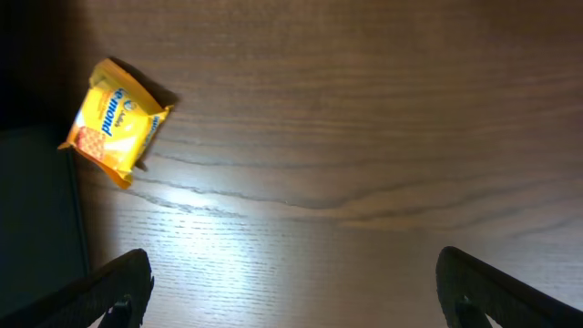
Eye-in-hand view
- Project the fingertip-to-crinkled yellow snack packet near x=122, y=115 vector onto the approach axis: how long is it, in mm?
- Looks like 136 mm.
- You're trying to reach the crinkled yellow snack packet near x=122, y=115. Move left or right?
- Going by the photo, left.
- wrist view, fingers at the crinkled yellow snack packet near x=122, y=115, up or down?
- Up, in the camera frame.
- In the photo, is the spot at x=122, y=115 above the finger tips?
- Yes.
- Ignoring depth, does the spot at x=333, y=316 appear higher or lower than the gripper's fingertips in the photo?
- The spot at x=333, y=316 is lower in the photo.
